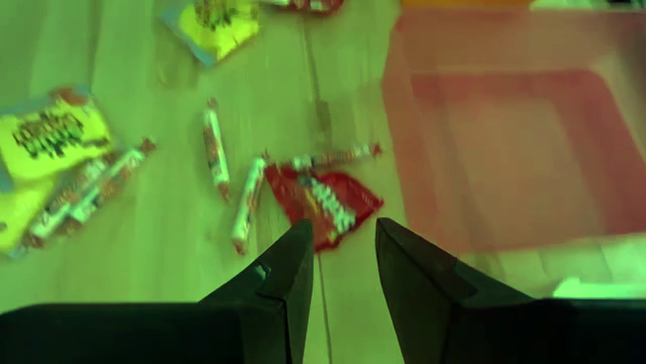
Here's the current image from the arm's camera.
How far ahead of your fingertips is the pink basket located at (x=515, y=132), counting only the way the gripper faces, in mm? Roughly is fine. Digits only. 200
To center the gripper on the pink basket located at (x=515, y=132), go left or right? right
